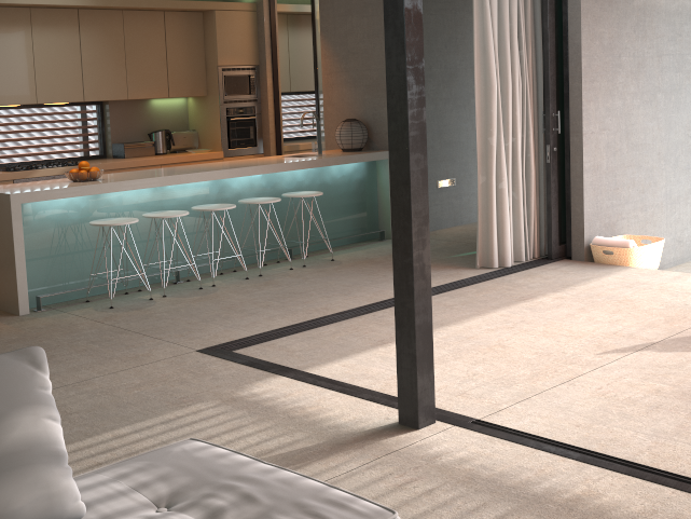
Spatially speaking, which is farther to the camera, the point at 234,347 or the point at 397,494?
the point at 234,347

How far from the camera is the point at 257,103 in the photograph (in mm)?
10944

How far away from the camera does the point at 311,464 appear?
403 centimetres

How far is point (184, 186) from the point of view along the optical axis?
317 inches

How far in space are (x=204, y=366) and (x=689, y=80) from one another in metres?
6.14

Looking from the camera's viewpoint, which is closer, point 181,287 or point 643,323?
point 643,323

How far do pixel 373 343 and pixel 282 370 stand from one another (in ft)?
2.56

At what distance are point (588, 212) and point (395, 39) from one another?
14.9ft

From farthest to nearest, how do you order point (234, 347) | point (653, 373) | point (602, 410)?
1. point (234, 347)
2. point (653, 373)
3. point (602, 410)

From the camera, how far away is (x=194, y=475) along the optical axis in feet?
9.68

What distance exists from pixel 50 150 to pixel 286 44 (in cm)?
318

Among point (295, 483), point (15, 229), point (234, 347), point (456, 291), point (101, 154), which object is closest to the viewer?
point (295, 483)

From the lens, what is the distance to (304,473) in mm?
3946

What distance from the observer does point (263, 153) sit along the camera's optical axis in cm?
1107

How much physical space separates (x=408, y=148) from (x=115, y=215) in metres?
4.05

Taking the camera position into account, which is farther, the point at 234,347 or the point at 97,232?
the point at 97,232

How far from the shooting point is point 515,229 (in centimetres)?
819

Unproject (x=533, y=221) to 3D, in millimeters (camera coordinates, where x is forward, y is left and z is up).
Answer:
(8283, -1614, 330)

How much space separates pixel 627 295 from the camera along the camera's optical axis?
697cm

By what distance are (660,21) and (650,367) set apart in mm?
4724

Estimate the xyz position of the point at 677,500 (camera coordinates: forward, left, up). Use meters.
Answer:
(3.60, -1.21, -0.87)

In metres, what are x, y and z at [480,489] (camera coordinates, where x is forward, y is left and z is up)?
(3.74, -0.51, -0.88)

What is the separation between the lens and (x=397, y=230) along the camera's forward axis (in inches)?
169
